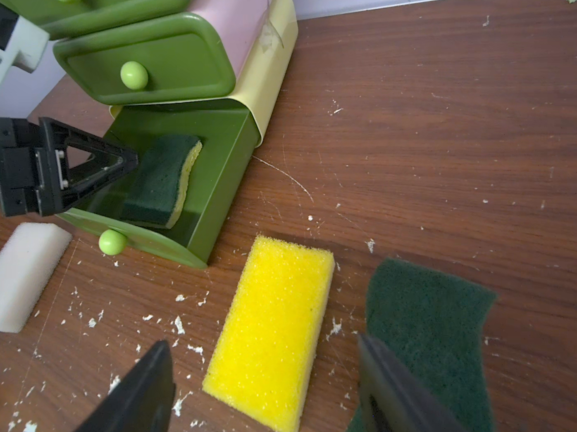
**Question:** What's the yellow sponge @ 275,331's width in centimetres? Digits only.
**Answer:** 7.2

